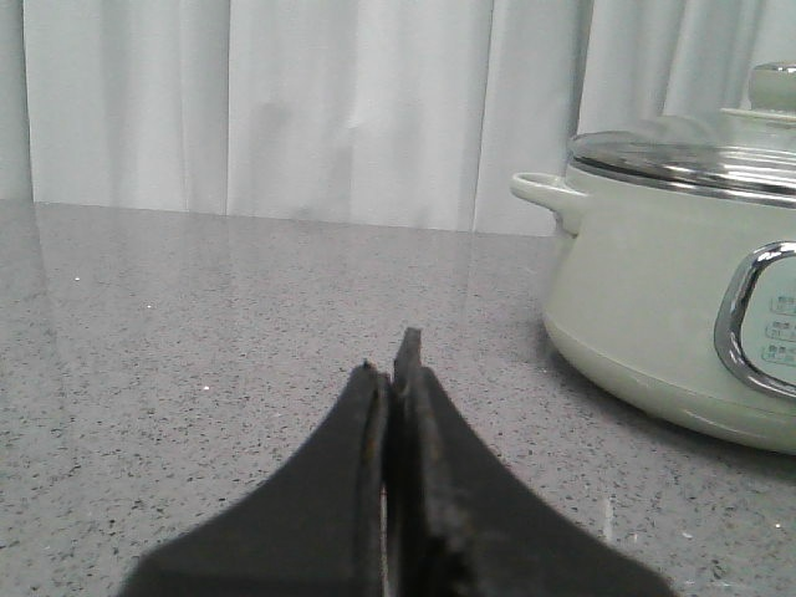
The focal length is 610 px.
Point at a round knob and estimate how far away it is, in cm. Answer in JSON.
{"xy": [772, 81], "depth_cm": 34.8}
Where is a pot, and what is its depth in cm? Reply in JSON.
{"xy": [669, 305], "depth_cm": 30.5}
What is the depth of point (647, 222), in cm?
31.1
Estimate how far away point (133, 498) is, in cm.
25.8
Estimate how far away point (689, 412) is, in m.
0.308
